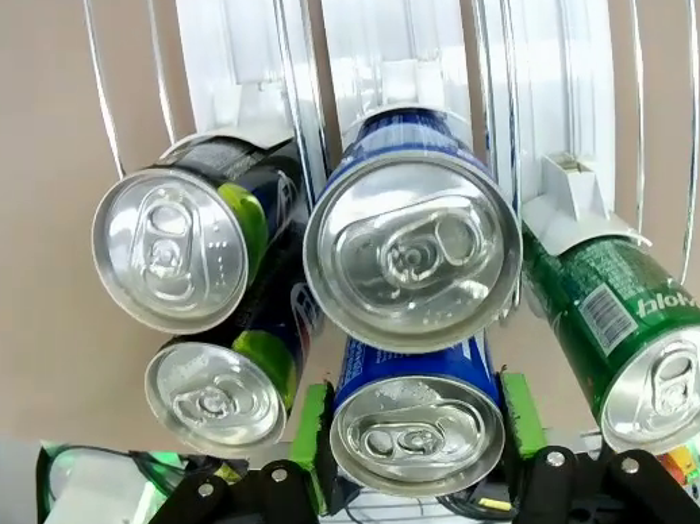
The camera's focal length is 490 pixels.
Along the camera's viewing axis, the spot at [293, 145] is 23 centimetres out.
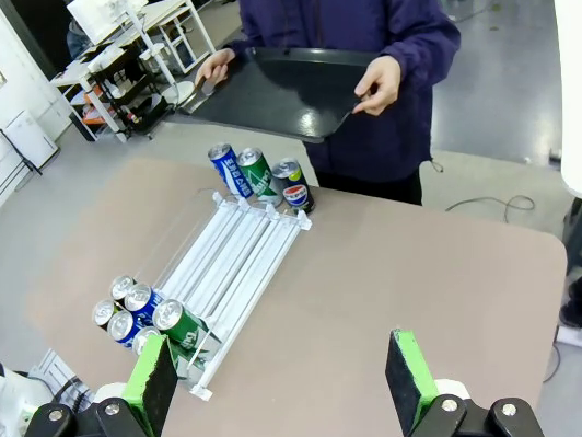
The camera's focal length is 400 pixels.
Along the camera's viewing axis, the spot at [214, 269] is 76 centimetres out.
